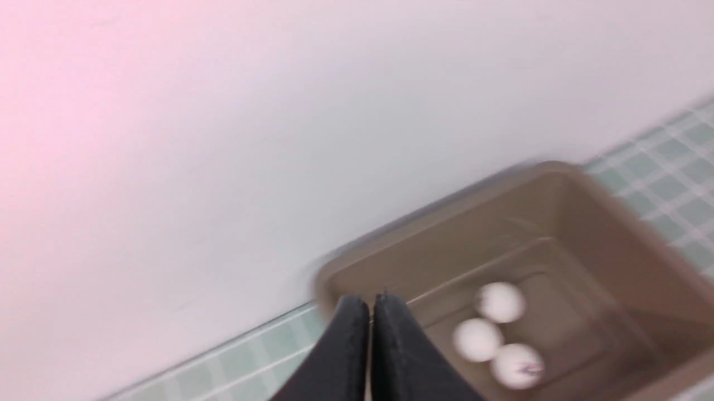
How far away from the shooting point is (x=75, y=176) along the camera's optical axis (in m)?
0.299

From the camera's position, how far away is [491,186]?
0.497 meters

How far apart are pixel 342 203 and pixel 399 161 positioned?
6.1 cm

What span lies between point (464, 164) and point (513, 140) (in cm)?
5.6

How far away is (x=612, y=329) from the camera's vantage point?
48.7cm

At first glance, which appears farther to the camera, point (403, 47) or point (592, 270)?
point (592, 270)

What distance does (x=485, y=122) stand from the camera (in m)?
0.451

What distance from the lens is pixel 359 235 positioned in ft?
1.607

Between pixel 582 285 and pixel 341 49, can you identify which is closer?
pixel 341 49

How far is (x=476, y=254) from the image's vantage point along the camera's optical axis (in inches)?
21.41

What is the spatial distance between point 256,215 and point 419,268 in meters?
0.196

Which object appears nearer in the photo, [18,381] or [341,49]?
[341,49]

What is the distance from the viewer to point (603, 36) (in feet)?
1.466

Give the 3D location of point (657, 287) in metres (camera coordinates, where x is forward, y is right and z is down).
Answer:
(0.467, 0.275, 0.074)

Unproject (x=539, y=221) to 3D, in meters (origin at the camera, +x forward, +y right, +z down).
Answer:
(0.556, 0.198, 0.016)

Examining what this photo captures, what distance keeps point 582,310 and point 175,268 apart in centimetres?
38.4

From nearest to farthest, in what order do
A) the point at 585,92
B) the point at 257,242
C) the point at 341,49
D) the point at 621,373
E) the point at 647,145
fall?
the point at 341,49, the point at 257,242, the point at 621,373, the point at 585,92, the point at 647,145

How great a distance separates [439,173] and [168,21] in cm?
28.5

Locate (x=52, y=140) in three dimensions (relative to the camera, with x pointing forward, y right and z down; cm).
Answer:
(27.6, -16.7, -3.6)

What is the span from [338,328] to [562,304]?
467 mm

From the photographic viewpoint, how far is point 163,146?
310mm

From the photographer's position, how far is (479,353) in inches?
18.61

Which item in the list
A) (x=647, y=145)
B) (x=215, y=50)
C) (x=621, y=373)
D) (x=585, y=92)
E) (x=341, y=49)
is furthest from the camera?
(x=647, y=145)
